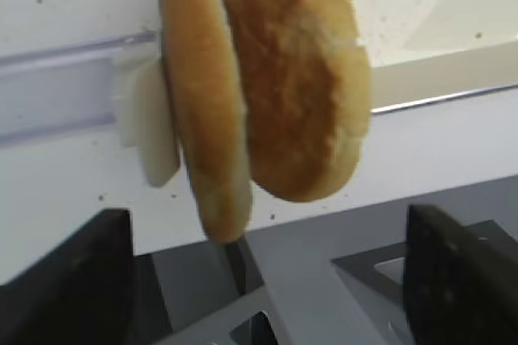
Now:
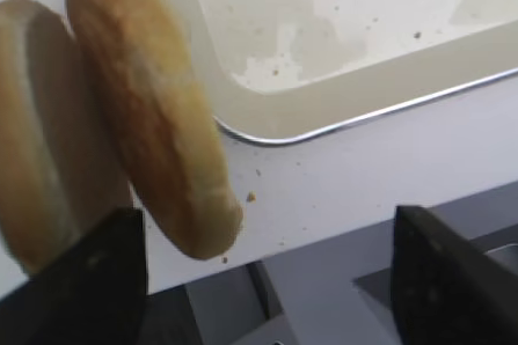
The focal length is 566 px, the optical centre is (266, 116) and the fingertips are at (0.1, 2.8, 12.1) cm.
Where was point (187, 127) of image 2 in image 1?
[350, 82]
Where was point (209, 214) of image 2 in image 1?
[341, 158]
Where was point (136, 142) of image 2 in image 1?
[260, 96]
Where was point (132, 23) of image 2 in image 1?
out of view
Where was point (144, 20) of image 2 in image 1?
out of view
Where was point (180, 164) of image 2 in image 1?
[330, 113]
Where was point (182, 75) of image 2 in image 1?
[352, 39]
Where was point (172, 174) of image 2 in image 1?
[306, 123]
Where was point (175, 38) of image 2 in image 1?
[347, 8]
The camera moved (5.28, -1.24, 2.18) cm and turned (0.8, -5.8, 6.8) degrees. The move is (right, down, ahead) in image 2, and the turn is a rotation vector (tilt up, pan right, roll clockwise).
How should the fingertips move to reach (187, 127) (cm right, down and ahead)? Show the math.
Match in image 1: (350, 82)
Lens distortion: small
Corrected for the turn = (350, 82) rotated by (-0.8, 5.8, -6.8) degrees = (405, 76)
Disparity in x = 405 - 187 = 218 px
Pixels from centre = 405 - 266 = 139 px
Depth = (focal length * move right - pixels from centre * move ahead) / disparity = (566 * 5.28 - 139 * 2.18) / 218 = (2988.48 - 303.02) / 218 = 2685.46 / 218 = 12.3 cm
Right of the camera = (x - centre x) * depth / focal length = (187 - 266) * 12.3 / 566 = -1.7 cm
Down from the camera = (y - centre y) * depth / focal length = (127 - 116) * 12.3 / 566 = 0.2 cm
Offset = (right, down, depth) - fingertips = (-1.7, 0.2, 12.3) - (0.1, 2.8, 12.1) = (-1.8, -2.6, 0.2) cm
Between the fingers? no
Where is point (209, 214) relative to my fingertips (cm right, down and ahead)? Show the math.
Match in image 1: (341, 158)
Lens distortion: small
Corrected for the turn = (341, 158) rotated by (-0.8, 5.8, -6.8) degrees = (405, 154)
Disparity in x = 405 - 209 = 196 px
Pixels from centre = 405 - 266 = 139 px
Depth = (focal length * move right - pixels from centre * move ahead) / disparity = (566 * 5.28 - 139 * 2.18) / 196 = (2988.48 - 303.02) / 196 = 2685.46 / 196 = 13.7 cm
Right of the camera = (x - centre x) * depth / focal length = (209 - 266) * 13.7 / 566 = -1.4 cm
Down from the camera = (y - centre y) * depth / focal length = (214 - 116) * 13.7 / 566 = 2.4 cm
Offset = (right, down, depth) - fingertips = (-1.4, 2.4, 13.7) - (0.1, 2.8, 12.1) = (-1.5, -0.4, 1.6) cm
Between the fingers? no
